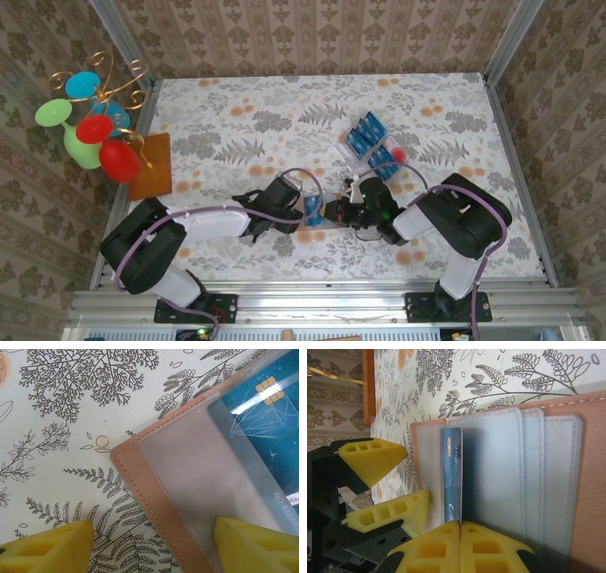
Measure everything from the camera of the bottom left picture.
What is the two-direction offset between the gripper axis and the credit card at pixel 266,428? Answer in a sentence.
The move is 5.7 centimeters right and 4.7 centimeters up.
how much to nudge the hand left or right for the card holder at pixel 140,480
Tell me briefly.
0.8 centimeters left.
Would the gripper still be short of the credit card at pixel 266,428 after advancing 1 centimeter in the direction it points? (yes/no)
yes
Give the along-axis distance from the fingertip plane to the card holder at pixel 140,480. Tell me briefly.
Around 1.7 centimeters forward.
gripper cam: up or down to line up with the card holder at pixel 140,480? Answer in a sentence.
Nudge it up.
